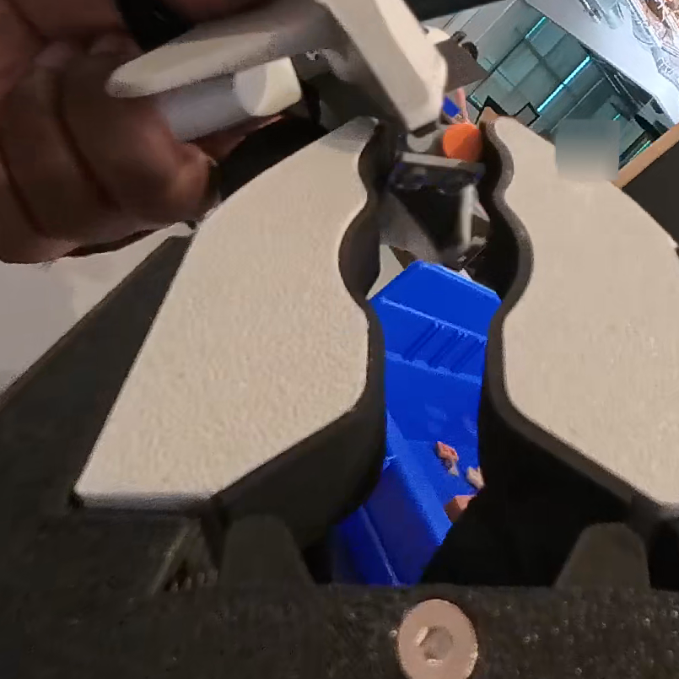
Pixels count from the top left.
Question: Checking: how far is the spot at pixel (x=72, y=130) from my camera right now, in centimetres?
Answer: ~17.5 cm

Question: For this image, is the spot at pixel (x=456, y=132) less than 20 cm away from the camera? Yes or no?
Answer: yes

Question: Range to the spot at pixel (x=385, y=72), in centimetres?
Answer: ~11.0 cm

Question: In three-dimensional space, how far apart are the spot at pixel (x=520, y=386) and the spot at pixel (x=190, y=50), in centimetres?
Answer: ~9.9 cm

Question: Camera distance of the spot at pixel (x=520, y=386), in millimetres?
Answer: ~76 mm

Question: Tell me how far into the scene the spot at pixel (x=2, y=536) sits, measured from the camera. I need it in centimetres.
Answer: ~7.1 cm

